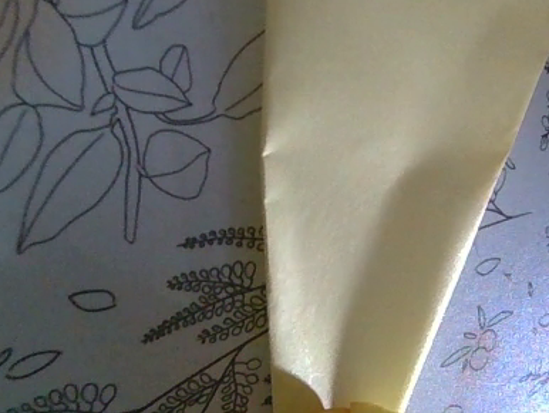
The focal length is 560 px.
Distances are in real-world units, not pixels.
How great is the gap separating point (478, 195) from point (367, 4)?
40 millimetres

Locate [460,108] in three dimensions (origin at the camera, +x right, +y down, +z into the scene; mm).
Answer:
(32, -17, 93)

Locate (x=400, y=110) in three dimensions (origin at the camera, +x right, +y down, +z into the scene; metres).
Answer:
(0.020, -0.015, 0.087)

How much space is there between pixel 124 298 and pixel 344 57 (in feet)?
0.151

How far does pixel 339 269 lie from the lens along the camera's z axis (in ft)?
0.287

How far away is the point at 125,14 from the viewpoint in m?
0.072

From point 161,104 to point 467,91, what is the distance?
52 millimetres

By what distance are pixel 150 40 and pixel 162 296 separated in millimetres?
34

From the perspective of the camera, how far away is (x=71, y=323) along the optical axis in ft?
0.240

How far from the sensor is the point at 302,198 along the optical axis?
84 mm

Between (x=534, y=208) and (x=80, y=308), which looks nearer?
(x=80, y=308)

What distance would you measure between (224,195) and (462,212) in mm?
44

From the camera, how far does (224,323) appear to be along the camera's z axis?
82mm

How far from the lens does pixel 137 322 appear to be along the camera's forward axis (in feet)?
0.251

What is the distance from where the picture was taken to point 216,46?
0.252 feet

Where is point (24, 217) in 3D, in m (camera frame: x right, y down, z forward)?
(-0.029, 0.001, 0.070)

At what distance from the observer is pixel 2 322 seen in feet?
0.229

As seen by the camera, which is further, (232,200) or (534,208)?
(534,208)

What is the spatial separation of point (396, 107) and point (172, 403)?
0.056m

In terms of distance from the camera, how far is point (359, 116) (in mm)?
85
